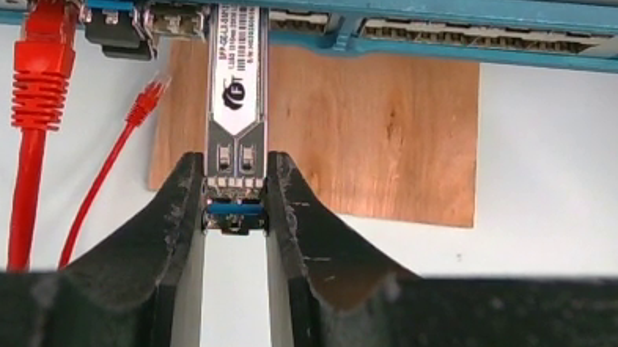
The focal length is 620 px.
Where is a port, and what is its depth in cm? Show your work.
Pixel: (415, 32)
Opposite edges: (362, 27), (599, 45)
Apparent size = √((599 − 362)² + (45 − 27)²) = 238 px
Real size ≈ 5.9 cm
Distance from the camera = focal length × real size ÷ apparent size = 620 × 5.9 ÷ 238 = 15.4 cm
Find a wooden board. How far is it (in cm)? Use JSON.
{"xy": [376, 127], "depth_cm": 41.7}
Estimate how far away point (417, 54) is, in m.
0.169
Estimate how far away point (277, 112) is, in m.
0.426
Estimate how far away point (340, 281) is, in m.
0.076
